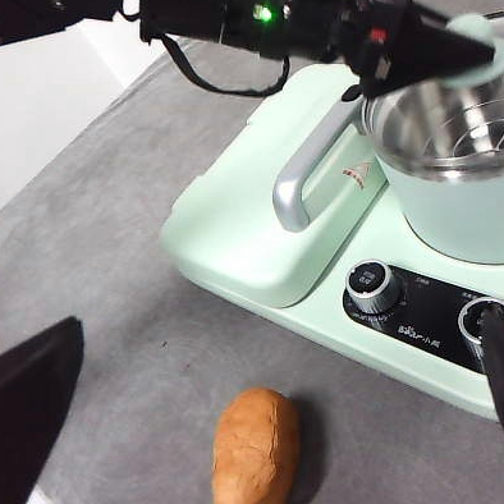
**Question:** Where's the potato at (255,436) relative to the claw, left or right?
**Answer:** Left, as far as I can tell.

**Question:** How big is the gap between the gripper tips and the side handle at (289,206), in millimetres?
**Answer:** Estimated at 307 mm.

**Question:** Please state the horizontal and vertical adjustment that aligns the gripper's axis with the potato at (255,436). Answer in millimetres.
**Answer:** The alignment correction needed for the potato at (255,436) in gripper coordinates is 18 mm to the left and 218 mm down.

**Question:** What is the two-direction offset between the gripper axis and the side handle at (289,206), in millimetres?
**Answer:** Move the gripper 6 mm to the right and 91 mm down.

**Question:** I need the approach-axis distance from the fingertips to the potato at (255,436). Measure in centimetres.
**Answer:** Roughly 19.7 cm.

